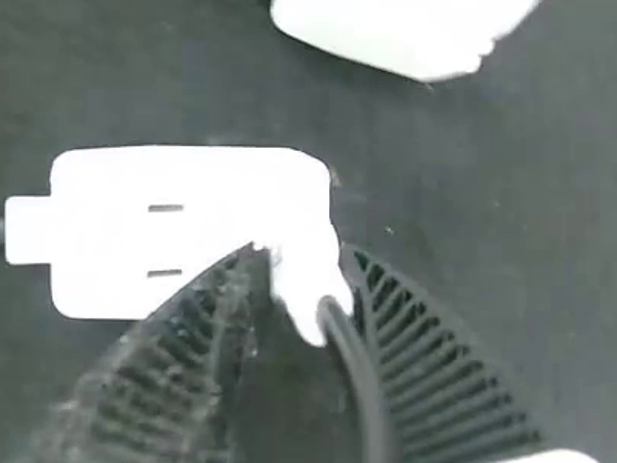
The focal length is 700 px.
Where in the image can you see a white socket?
(156, 236)

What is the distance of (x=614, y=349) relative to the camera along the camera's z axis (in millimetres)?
219

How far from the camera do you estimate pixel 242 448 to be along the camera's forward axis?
0.155 meters

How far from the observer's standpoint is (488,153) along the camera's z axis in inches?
7.42

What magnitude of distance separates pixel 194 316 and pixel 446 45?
0.278 ft

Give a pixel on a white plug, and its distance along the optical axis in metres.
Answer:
[310, 282], 0.119 metres

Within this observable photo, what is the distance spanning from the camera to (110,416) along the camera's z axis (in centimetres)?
9.1

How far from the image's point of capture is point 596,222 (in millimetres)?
213

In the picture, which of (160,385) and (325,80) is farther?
(325,80)

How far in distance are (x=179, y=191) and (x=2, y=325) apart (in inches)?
1.51

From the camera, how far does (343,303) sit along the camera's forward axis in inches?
4.52

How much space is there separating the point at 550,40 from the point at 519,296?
2.97 inches

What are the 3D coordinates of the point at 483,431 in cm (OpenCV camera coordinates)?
(2.2, 2.5, 8.9)

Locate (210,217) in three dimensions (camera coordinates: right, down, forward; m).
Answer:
(-0.019, -0.003, 0.136)

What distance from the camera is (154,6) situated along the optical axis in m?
0.138

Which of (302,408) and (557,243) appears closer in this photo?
(302,408)

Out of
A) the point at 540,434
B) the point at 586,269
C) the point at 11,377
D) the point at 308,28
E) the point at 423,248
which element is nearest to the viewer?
the point at 540,434

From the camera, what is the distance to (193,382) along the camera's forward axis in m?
0.095
